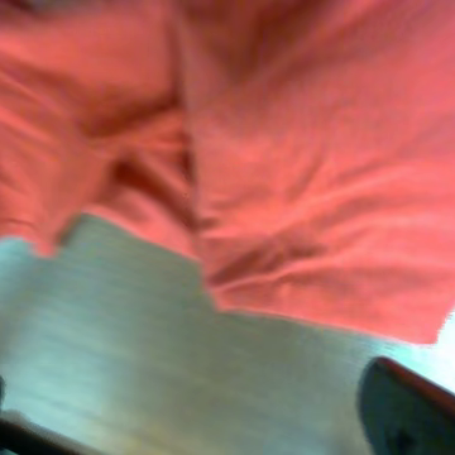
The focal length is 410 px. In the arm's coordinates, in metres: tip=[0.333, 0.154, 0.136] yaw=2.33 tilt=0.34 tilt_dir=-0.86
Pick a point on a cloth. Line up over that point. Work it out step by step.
Cloth: at (298, 137)
Going straight down, the gripper lands at: (255, 219)
Gap right in the image ≈ 0.015 m
Gap up in the image ≈ 0.040 m
Image right, in the arm's axes = (cos(yaw), sin(yaw)) = (cos(2.33), sin(2.33)) = (-0.688, 0.725)
Image up, in the arm's axes = (-sin(yaw), cos(yaw)) = (-0.725, -0.688)
Move = gap right × image right + gap up × image up = 0.015 × (-0.688, 0.725) + 0.040 × (-0.725, -0.688) = (-0.039, -0.017) m
Goal = tip + move = (0.333, 0.154) + (-0.039, -0.017) = (0.294, 0.137) m
Length of the move = √((-0.039)² + (-0.017)²) = 0.043 m
Lined up before moving (within 0.02 m)? 0.043 ≥ 0.02, so no
